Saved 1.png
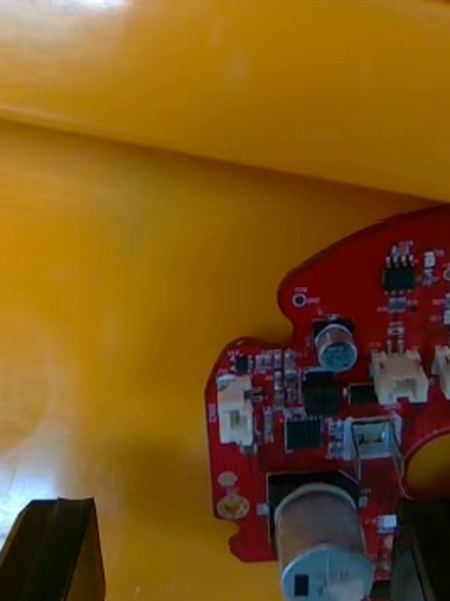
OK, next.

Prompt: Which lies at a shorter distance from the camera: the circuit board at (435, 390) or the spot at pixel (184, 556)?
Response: the circuit board at (435, 390)

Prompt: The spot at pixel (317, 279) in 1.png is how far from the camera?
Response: approximately 4 inches

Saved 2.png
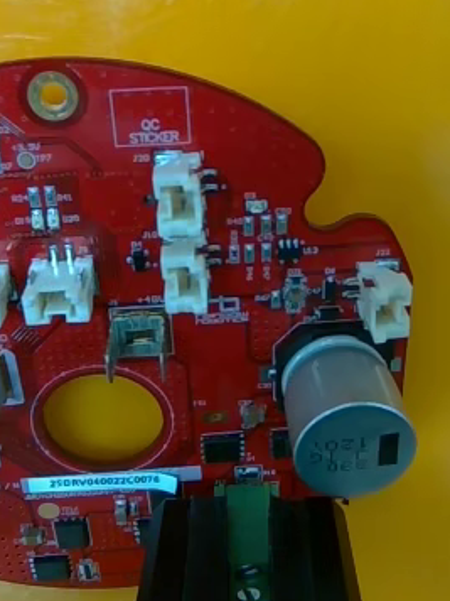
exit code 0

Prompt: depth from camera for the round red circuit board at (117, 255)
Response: approximately 4 inches

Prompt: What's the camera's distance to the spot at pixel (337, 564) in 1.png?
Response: approximately 5 inches

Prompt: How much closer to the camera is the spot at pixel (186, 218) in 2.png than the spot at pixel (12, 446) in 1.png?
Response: 2 inches

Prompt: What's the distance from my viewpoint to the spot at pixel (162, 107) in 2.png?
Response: approximately 3 inches

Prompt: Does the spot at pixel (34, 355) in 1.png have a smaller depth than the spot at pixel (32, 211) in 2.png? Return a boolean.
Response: false

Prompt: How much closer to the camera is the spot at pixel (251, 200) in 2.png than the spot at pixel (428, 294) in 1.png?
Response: 1 inch

